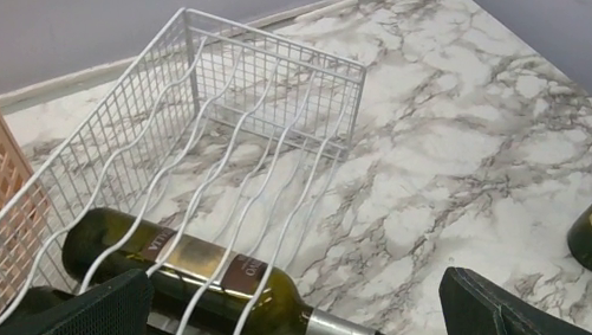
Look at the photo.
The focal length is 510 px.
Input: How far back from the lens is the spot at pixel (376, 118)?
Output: ~27 inches
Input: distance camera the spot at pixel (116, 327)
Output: ~5 inches
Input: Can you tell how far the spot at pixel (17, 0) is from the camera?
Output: ~24 inches
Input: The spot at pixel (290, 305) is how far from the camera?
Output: ~17 inches
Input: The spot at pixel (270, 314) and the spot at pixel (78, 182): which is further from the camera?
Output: the spot at pixel (78, 182)
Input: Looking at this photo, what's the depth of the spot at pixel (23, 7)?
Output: ~24 inches
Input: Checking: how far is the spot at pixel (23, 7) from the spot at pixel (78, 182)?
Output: ~8 inches
